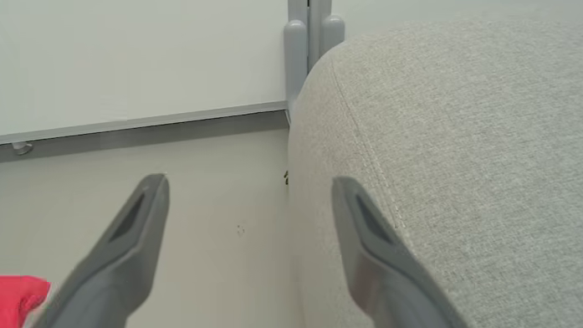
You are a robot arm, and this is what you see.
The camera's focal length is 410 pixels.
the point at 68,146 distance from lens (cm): 83.0
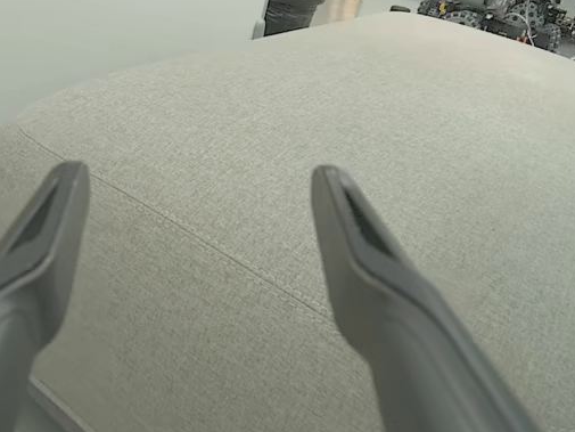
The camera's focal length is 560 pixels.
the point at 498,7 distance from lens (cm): 263.3
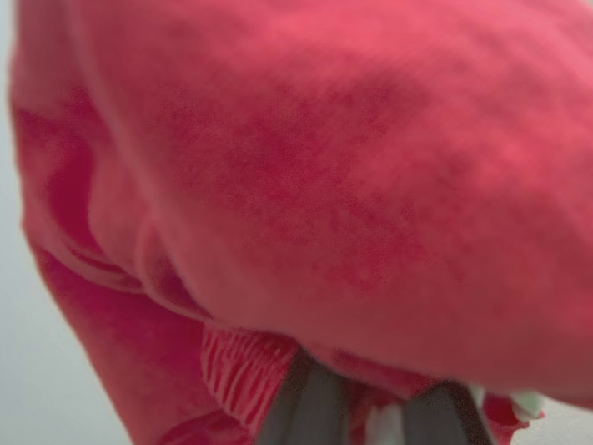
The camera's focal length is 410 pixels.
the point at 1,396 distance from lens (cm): 75.7
